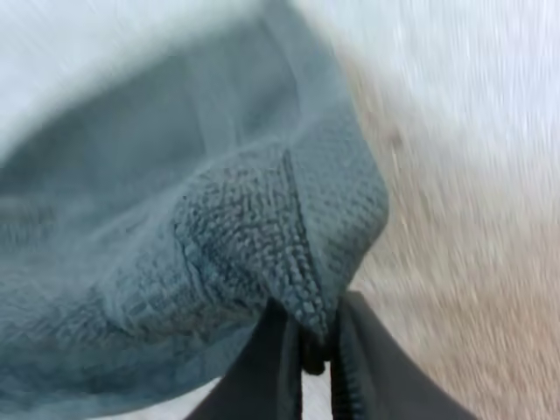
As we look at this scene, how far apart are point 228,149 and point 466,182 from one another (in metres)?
0.143

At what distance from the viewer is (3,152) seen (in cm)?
36.0

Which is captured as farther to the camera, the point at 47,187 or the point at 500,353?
the point at 47,187

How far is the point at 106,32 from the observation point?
13.79 inches

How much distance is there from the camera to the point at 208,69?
345 mm

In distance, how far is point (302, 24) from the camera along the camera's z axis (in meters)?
0.333

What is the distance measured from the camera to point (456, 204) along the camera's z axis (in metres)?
0.288

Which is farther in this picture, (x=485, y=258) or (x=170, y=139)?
(x=170, y=139)

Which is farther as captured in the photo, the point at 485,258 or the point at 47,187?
the point at 47,187

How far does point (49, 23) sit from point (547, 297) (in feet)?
1.140

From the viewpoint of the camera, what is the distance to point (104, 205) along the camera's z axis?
0.338 metres

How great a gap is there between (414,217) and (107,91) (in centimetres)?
21.7

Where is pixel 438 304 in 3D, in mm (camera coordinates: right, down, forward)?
(79, 45, 278)

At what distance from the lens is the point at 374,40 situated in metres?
0.316

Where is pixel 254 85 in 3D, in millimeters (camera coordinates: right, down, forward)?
(-20, -85, 339)

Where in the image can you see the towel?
(176, 220)

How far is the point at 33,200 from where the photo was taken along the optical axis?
1.143ft

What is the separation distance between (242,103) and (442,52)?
4.85 inches
